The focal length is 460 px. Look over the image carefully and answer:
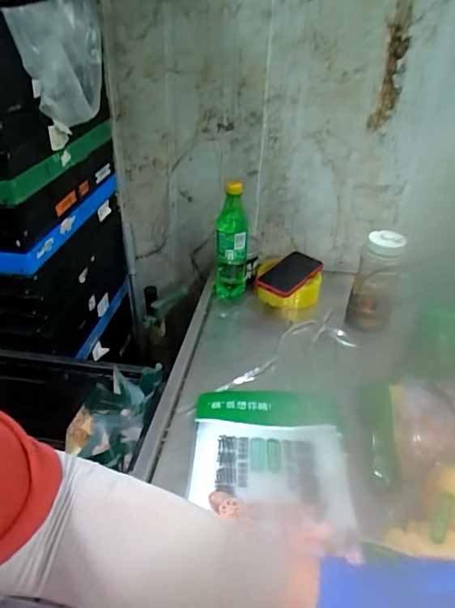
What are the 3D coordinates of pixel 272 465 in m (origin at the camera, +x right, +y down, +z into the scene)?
(0.061, 0.219, 0.623)

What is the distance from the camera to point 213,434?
2.133ft

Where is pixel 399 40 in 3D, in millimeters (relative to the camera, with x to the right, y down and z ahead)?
(289, -443, 771)

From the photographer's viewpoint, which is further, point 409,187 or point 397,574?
point 409,187

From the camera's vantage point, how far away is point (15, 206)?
0.667 m

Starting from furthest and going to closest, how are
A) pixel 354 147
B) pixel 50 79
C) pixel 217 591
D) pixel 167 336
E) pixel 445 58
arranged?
pixel 167 336 > pixel 354 147 > pixel 445 58 > pixel 50 79 > pixel 217 591

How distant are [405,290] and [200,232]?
48.4cm

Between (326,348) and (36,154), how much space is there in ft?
1.915

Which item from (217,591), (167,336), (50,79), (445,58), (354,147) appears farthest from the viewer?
(167,336)

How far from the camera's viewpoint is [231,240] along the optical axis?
877 mm

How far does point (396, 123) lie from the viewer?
0.860m

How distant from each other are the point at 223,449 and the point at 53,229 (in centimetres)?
45.4

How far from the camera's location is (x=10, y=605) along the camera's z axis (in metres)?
0.477

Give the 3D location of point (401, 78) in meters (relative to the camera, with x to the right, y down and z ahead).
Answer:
(0.304, -0.394, 0.803)

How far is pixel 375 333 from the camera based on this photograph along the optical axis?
887 millimetres

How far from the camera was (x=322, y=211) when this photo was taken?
3.313ft

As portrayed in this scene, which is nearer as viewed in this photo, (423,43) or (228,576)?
(228,576)

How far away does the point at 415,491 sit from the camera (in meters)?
0.543

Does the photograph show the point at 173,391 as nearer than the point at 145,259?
Yes

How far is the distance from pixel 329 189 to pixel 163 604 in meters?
0.845

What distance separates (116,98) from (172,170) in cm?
18.0

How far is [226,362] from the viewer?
2.658 ft

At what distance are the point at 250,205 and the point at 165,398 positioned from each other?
0.502 m
